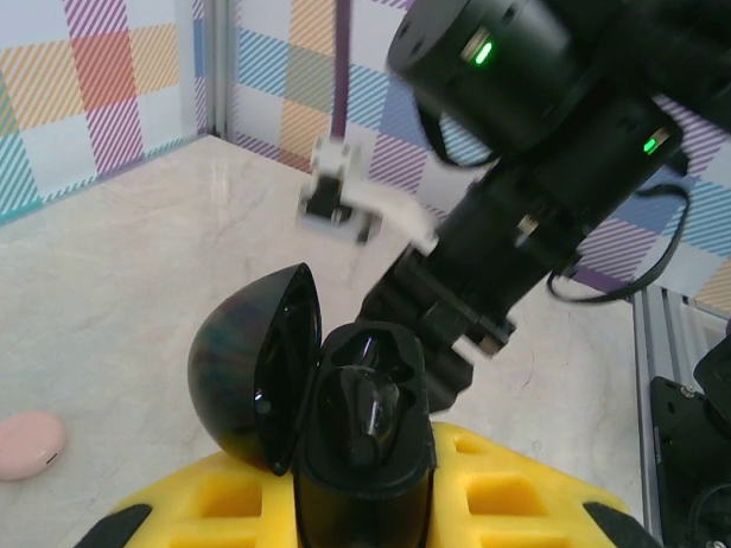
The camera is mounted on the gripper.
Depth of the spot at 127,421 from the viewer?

0.367 metres

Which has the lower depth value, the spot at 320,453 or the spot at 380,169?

the spot at 320,453

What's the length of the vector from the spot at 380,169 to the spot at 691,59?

0.628 metres

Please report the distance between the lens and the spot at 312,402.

0.074 metres

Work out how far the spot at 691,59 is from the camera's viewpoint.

0.163 metres

